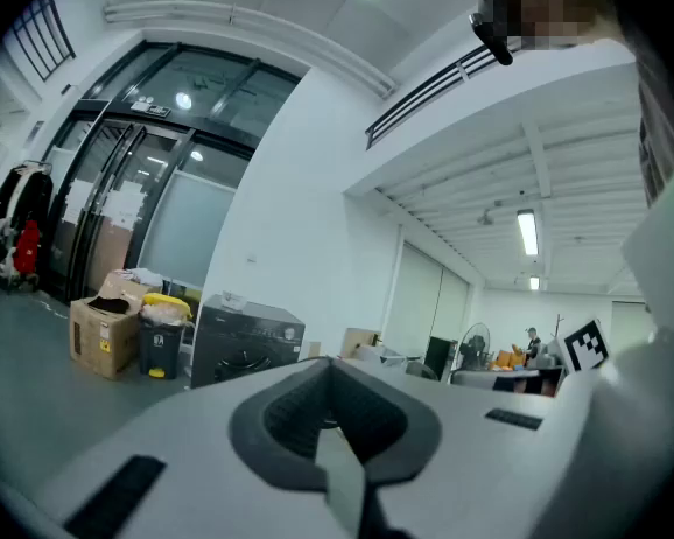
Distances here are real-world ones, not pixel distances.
The point at [338, 203] and the point at [458, 215] are 1.79 m apart.
The point at [217, 319] has a depth from the camera of 0.75 m.
The extra depth of the point at [392, 202] over the machine at [244, 337] is 1.66 m.
Seen from the camera, the point at [338, 203] lies at a depth of 2.12 m.
The scene depth at the point at [458, 215] is 2.29 m.
The point at [464, 302] sits 4.36 m from the camera.
The point at [310, 273] sits 1.93 m from the camera.
